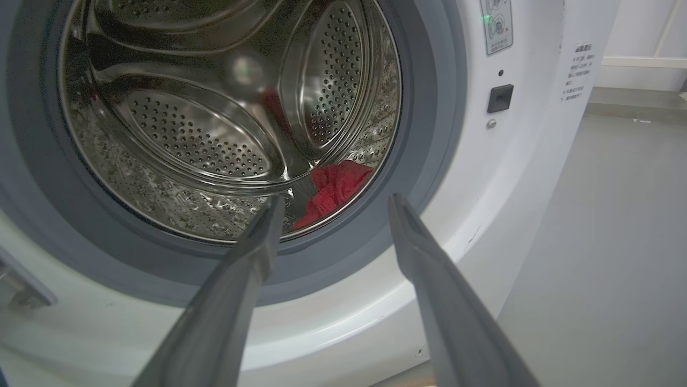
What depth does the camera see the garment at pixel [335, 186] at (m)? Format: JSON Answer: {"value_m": 0.469}
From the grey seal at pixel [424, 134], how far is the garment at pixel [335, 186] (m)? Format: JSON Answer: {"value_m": 0.246}
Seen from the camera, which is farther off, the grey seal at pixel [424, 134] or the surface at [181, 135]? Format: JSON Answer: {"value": "surface at [181, 135]"}
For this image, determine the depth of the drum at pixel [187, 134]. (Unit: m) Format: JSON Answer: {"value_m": 0.543}
